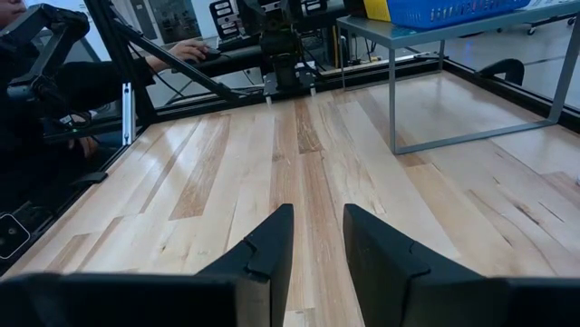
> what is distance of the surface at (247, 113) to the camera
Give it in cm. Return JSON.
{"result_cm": 66.7}
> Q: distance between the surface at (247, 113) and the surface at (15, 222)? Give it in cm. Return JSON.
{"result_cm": 43.3}
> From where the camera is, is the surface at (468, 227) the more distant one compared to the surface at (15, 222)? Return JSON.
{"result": false}
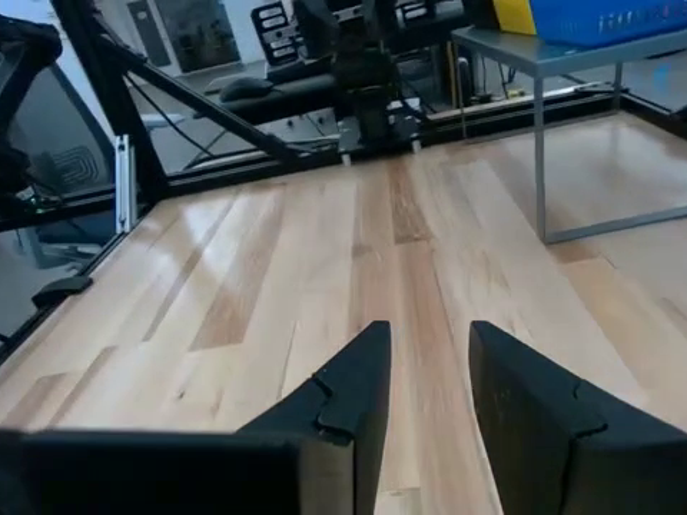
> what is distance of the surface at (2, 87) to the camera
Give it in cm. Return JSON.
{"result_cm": 74.7}
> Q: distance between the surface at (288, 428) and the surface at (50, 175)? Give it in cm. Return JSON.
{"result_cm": 234.2}
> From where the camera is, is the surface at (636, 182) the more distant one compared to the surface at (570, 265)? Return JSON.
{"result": true}
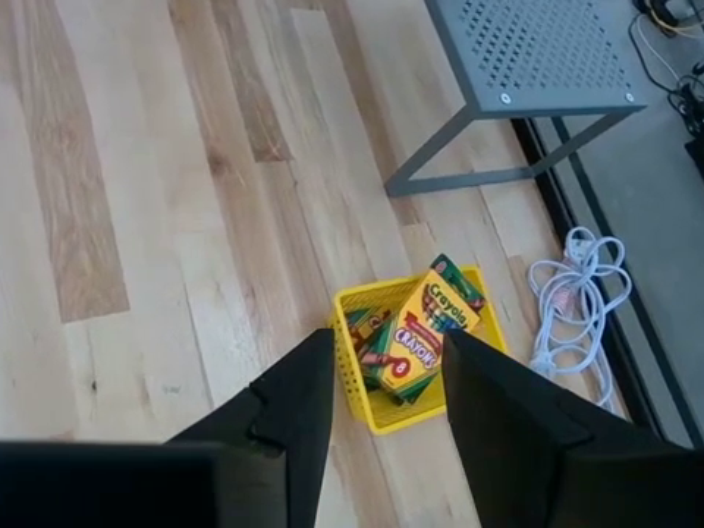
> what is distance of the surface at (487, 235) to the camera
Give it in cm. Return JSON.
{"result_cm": 54.4}
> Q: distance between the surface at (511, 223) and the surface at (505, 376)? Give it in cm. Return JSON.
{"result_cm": 51.7}
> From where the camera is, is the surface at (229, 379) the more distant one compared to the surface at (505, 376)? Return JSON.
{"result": true}
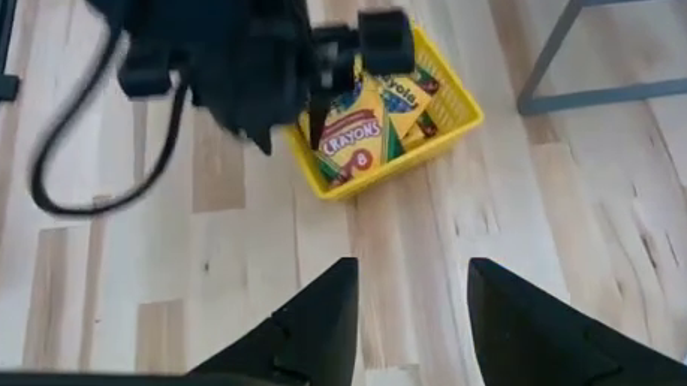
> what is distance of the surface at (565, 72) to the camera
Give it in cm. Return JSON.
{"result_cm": 47.4}
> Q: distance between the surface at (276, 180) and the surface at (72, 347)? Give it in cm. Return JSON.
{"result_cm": 21.0}
